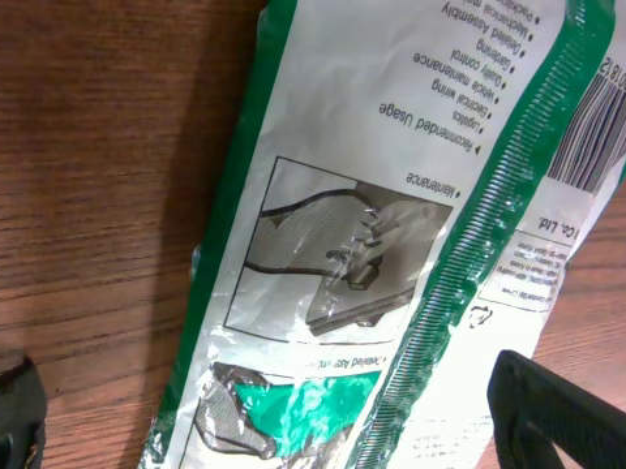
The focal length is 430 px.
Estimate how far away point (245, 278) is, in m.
0.091
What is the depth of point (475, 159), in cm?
10.2
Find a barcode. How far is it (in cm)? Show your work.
Pixel: (599, 136)
Endpoints: (574, 187), (622, 90)
Span in the image = √((622 - 574)² + (187 - 90)²) = 108 px
Physical span ≈ 2.7 cm
Distance = focal length · physical span / span in the image = 430 · 2.7 / 108 = 10.8 cm
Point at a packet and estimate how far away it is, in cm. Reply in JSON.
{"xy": [451, 121], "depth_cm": 9.4}
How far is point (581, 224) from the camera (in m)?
0.124
